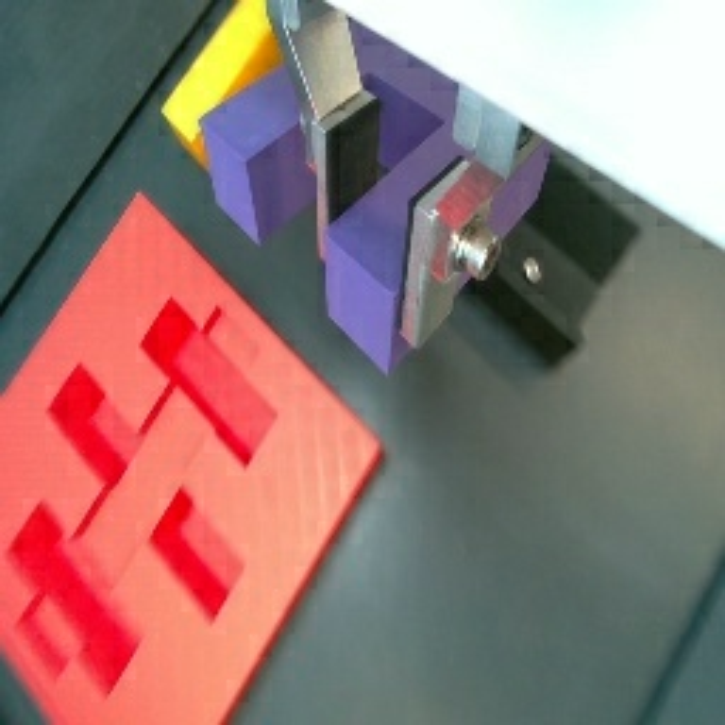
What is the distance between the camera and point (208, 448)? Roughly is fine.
Around 29 cm.

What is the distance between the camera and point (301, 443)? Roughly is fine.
Around 29 cm.

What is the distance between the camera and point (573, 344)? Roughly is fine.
Around 29 cm.

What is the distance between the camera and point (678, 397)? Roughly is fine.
Around 32 cm.

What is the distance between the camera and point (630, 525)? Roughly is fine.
Around 31 cm.

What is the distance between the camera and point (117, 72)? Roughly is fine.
Around 38 cm.

